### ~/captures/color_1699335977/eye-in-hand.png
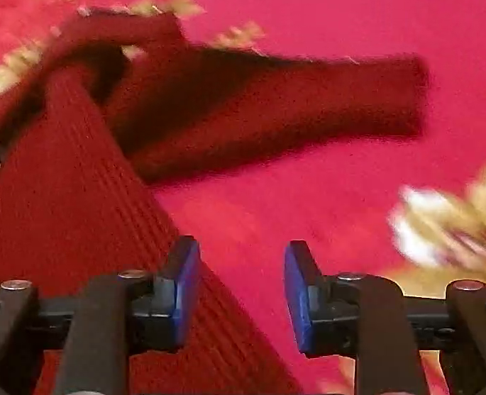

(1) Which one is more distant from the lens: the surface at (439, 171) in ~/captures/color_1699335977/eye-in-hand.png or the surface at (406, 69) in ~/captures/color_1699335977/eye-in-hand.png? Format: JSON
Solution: {"value": "surface at (406, 69) in ~/captures/color_1699335977/eye-in-hand.png"}
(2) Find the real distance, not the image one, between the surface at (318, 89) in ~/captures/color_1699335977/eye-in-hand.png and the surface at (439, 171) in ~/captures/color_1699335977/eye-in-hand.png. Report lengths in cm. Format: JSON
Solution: {"value_cm": 11.1}
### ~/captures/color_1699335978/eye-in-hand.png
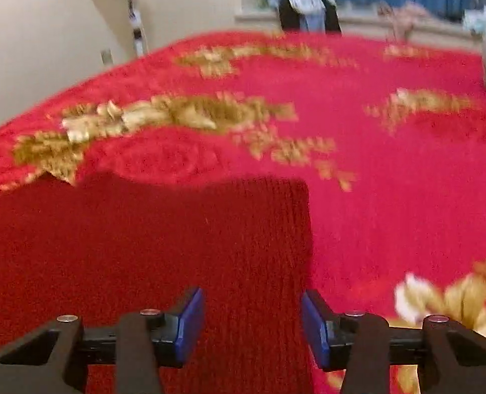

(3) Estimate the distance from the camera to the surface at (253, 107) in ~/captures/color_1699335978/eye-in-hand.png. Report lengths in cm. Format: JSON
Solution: {"value_cm": 68.0}
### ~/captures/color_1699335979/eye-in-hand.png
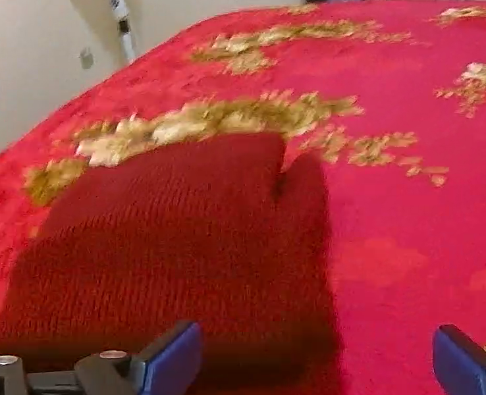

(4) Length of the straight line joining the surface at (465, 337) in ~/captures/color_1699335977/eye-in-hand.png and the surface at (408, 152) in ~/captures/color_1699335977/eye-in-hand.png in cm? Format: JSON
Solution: {"value_cm": 24.5}
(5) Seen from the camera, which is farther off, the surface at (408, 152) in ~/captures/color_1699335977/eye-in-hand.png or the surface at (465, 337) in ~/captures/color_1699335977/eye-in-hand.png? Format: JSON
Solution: {"value": "surface at (408, 152) in ~/captures/color_1699335977/eye-in-hand.png"}
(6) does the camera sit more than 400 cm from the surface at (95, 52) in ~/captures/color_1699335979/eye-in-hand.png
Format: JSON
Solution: {"value": false}
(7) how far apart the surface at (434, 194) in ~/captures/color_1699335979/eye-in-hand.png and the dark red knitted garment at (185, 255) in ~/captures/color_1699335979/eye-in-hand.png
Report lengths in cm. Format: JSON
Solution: {"value_cm": 28.2}
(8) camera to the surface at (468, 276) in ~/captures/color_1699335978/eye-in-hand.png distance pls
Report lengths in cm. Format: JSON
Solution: {"value_cm": 29.0}
